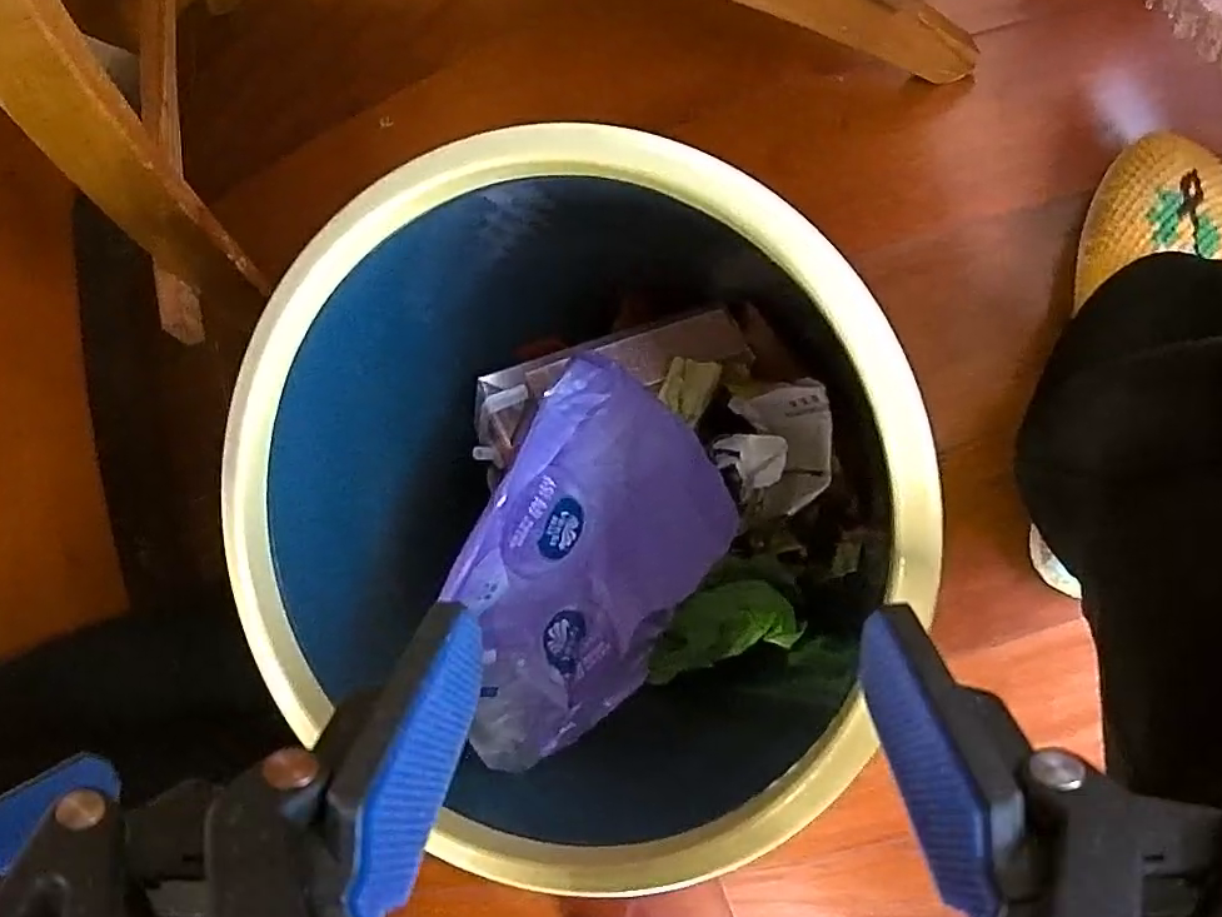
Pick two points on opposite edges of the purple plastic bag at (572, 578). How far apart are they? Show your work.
Actual size ~ 7.8 cm
Endpoints: (479, 519), (658, 633)
Apparent size = sqrt((658 - 479)**2 + (633 - 519)**2) = 212 px
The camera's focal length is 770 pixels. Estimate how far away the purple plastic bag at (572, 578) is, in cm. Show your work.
Depth = focal length * actual size / apparent size = 770 * 7.8 / 212 = 28.3 cm
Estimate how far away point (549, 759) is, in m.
0.280
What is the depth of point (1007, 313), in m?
0.410
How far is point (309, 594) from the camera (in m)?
0.264
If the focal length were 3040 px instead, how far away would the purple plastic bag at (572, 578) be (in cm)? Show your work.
Depth = focal length * actual size / apparent size = 3040 * 7.8 / 212 = 111.8 cm
